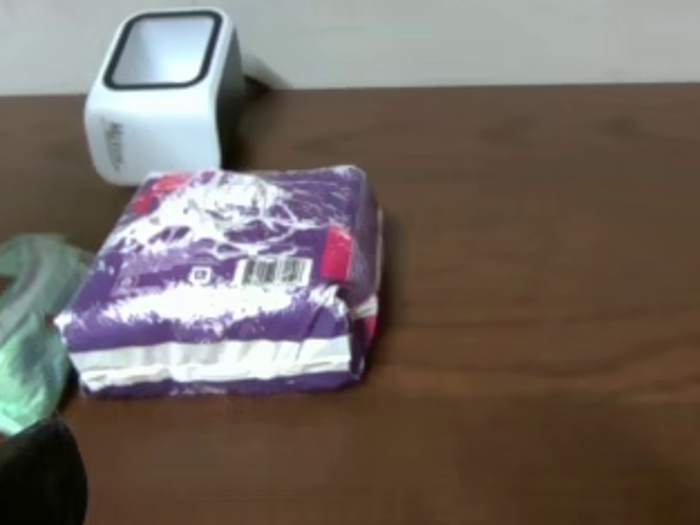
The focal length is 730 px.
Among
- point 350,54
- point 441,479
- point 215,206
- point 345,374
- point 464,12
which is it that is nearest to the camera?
point 441,479

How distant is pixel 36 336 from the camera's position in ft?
1.093

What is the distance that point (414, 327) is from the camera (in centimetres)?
36.5

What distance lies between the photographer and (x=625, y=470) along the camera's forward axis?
28.3cm

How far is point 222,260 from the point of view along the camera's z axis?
324mm

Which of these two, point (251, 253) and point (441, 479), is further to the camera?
point (251, 253)

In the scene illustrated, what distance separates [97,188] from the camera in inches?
20.40

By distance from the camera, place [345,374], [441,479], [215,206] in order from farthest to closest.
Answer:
[215,206], [345,374], [441,479]

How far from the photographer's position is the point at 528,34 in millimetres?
564

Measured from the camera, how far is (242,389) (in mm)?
334

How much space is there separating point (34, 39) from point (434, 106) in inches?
13.80

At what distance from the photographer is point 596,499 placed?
0.898 feet

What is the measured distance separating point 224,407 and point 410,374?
84mm

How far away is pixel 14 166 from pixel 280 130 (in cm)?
19.4

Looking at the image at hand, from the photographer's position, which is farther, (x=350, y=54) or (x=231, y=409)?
(x=350, y=54)

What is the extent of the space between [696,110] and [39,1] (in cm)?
54.1

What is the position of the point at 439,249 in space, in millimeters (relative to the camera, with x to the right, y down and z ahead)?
(52, -8, 415)

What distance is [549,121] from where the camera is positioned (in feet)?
1.736

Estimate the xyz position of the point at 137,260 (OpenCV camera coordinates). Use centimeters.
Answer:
(-9.3, -0.2, 33.4)

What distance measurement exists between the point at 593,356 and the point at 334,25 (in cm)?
37.1

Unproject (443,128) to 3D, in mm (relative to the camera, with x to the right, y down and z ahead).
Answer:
(72, -101, 539)

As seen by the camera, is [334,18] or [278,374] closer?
[278,374]

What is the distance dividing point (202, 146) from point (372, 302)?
208mm
